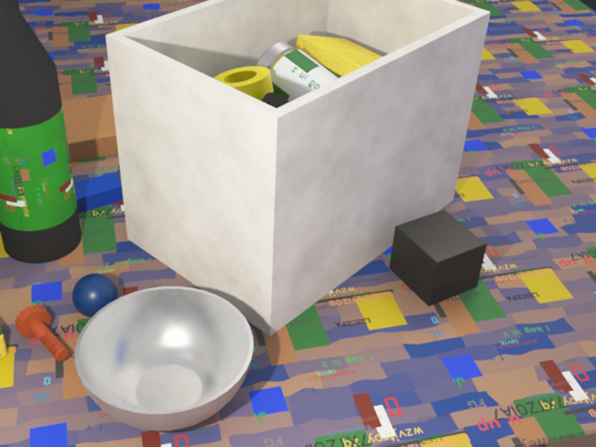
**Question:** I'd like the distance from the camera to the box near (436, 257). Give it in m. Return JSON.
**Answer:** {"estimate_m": 0.711}

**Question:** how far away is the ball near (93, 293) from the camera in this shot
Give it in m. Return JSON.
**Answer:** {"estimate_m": 0.681}

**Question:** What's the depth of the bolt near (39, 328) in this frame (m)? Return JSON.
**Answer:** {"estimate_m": 0.665}

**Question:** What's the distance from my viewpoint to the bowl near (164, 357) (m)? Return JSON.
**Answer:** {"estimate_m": 0.664}

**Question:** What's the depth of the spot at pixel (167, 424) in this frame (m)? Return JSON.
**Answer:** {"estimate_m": 0.565}

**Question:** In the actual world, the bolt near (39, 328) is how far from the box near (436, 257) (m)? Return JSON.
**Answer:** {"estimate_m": 0.353}

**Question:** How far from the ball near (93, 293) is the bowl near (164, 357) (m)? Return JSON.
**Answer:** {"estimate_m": 0.085}

